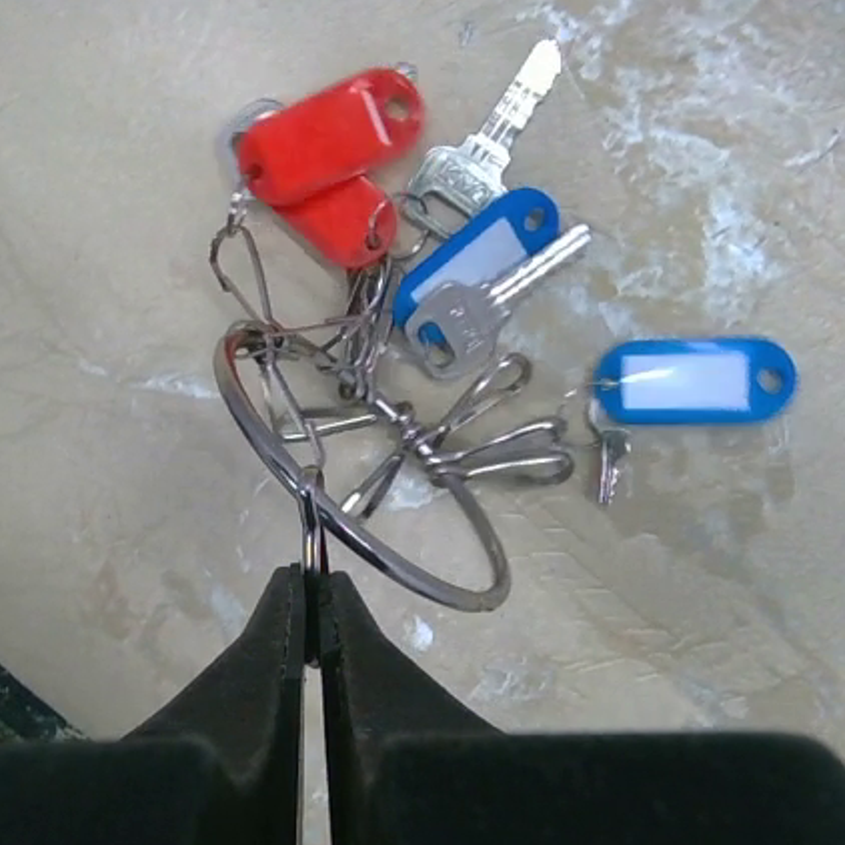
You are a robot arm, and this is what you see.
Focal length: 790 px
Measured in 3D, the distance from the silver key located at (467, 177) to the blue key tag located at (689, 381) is 3.1 in.
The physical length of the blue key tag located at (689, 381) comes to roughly 1.9 in.
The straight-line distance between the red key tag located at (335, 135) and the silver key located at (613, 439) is 4.3 in.
